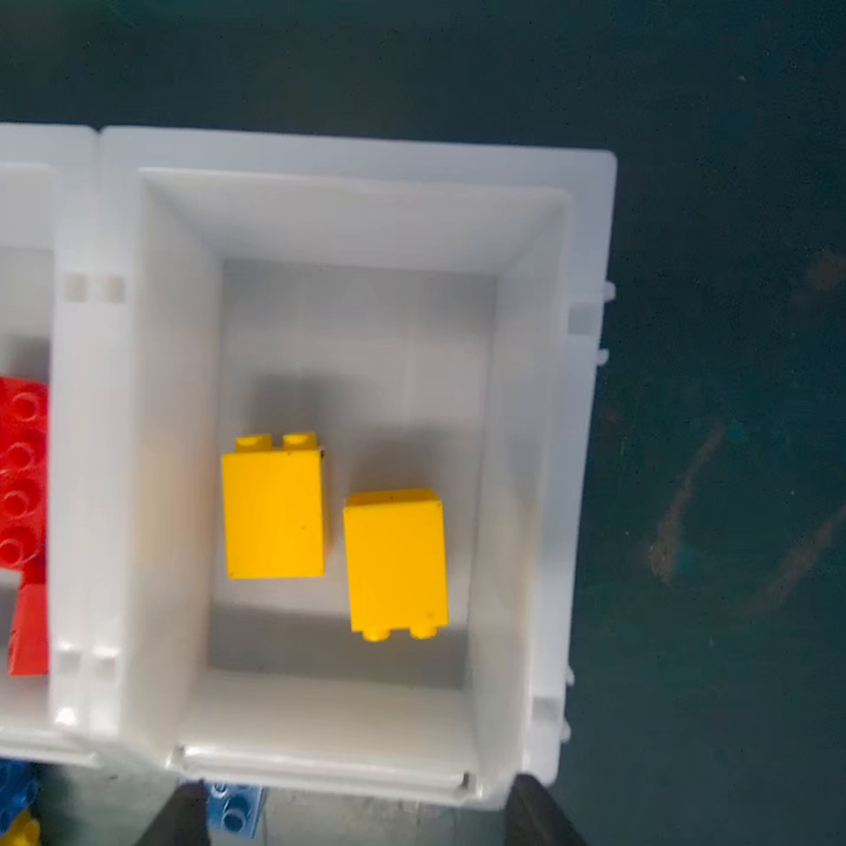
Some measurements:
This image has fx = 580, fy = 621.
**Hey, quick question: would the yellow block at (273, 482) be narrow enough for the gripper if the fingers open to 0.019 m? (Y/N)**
N

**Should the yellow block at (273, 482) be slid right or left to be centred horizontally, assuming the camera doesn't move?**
right

